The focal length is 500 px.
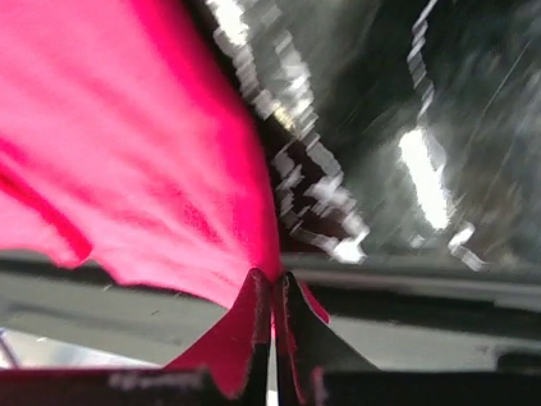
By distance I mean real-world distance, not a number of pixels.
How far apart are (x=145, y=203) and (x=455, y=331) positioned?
115mm

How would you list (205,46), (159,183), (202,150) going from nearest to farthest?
(205,46), (202,150), (159,183)

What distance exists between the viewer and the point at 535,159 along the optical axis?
3.97 inches

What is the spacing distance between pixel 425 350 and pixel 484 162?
110 mm

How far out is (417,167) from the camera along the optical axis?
115 millimetres

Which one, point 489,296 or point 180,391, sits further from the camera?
point 489,296

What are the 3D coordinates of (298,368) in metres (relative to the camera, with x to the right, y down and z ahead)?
(0.004, 0.026, 0.077)

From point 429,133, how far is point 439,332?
0.321 feet

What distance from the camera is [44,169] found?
0.172m

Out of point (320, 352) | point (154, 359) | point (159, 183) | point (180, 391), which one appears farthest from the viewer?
point (154, 359)

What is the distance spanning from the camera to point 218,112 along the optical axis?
117 mm

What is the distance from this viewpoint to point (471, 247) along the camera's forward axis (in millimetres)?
132

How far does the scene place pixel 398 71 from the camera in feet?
0.313

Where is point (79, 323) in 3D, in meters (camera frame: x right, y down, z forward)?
(-0.138, 0.087, 0.361)

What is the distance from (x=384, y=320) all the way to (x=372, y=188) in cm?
7.9

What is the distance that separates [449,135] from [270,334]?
0.180 feet

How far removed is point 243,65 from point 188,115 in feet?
0.067

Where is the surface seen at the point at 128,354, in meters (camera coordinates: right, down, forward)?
(-0.109, 0.116, 0.382)

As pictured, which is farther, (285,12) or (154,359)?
(154,359)

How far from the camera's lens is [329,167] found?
0.125 metres

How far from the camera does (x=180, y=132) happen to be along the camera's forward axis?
0.126 meters

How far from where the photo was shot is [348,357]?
0.084 metres

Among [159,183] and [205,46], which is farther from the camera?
[159,183]
